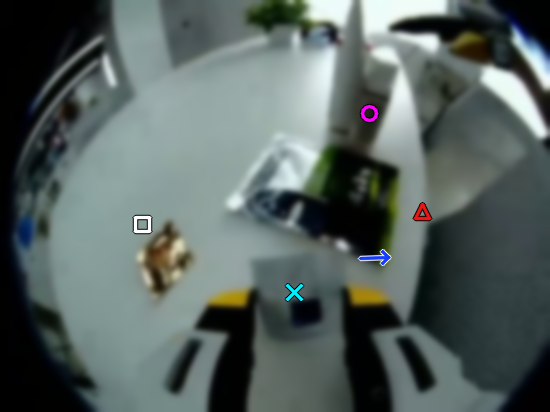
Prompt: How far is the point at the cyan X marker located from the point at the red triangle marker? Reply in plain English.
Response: About 15.6 cm, straight-line.

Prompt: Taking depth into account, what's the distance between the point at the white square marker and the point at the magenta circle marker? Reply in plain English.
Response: Estimated: 28.5 cm.

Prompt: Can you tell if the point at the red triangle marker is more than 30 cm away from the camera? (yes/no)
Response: No.

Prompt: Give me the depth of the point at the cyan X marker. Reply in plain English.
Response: I'd estimate 13.2 cm.

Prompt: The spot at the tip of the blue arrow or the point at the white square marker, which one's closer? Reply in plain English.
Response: The spot at the tip of the blue arrow, I think.

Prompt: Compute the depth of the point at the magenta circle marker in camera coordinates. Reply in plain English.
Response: Maybe 15.1 cm.

